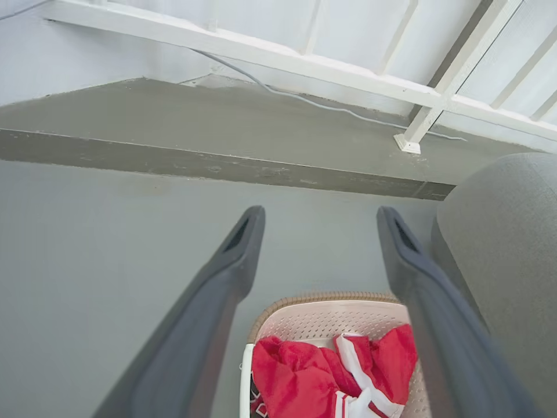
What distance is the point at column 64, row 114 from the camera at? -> 54.7 cm.
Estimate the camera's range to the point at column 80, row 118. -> 55.1 cm.
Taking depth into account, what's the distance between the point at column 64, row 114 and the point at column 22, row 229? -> 21.9 cm.
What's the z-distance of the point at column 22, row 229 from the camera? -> 47.4 cm.
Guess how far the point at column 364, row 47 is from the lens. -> 78.9 cm.
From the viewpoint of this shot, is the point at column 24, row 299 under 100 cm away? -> Yes.
